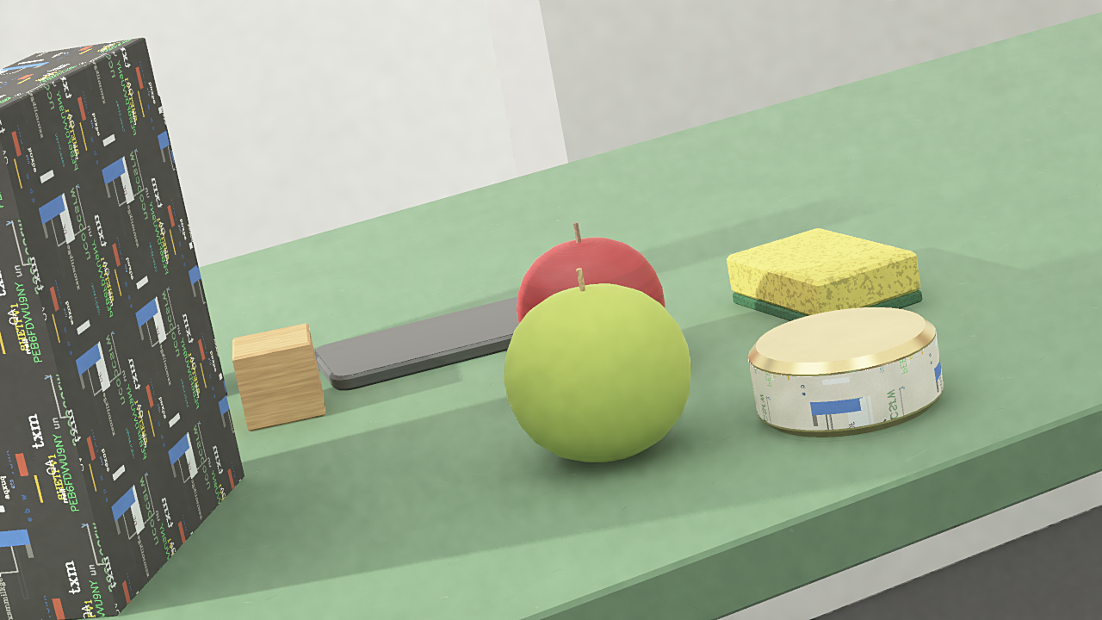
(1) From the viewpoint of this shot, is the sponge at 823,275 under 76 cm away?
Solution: no
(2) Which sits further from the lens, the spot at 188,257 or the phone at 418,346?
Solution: the phone at 418,346
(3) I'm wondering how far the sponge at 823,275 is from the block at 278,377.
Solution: approx. 28.2 cm
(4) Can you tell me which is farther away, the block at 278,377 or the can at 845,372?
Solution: the block
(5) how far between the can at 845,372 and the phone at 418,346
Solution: approx. 31.5 cm
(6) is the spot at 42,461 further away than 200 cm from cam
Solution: no
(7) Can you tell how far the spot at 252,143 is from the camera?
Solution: approx. 347.2 cm
